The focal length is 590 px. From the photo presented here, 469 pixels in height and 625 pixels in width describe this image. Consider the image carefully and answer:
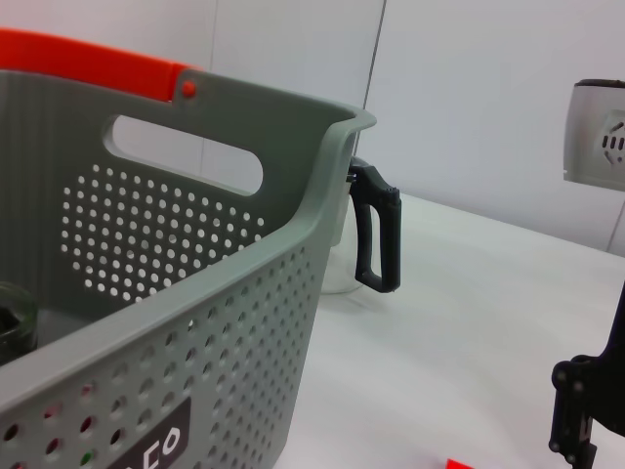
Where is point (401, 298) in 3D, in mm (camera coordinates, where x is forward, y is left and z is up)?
(555, -90, -59)

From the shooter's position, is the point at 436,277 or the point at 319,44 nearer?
the point at 436,277

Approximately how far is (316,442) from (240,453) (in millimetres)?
111

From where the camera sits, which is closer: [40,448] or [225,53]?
[40,448]

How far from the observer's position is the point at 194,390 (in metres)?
0.193

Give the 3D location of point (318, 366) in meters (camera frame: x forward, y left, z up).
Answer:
(0.427, -0.010, -0.094)

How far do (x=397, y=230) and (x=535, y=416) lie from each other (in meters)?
0.172

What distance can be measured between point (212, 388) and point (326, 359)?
0.790ft

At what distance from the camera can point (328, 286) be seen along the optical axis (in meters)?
0.544

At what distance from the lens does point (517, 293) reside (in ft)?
1.996

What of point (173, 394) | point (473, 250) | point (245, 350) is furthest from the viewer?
point (473, 250)

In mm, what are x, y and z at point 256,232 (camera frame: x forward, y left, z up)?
(346, 28, 2)

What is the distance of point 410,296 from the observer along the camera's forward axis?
56.0 centimetres

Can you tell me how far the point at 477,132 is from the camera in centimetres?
84.6

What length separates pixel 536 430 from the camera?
40.0cm

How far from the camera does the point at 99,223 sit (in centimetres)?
39.3

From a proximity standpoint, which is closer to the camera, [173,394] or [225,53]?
[173,394]

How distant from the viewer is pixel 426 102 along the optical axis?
2.825 feet

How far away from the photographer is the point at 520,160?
0.834 meters

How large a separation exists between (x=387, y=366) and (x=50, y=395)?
33.6 centimetres

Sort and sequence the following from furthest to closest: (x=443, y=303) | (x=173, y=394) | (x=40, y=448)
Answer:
1. (x=443, y=303)
2. (x=173, y=394)
3. (x=40, y=448)

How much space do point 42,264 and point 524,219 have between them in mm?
665

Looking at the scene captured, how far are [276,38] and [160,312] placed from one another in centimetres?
56.6
